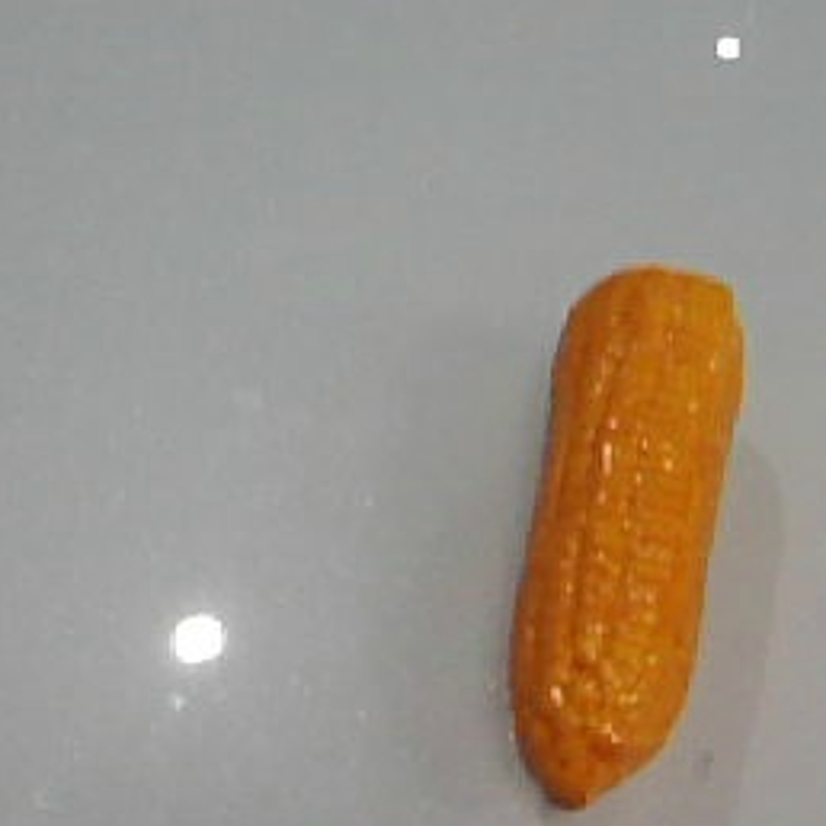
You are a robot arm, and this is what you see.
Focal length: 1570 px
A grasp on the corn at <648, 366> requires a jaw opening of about 1.5 inches.
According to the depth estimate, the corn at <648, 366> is 13.6 inches from the camera.
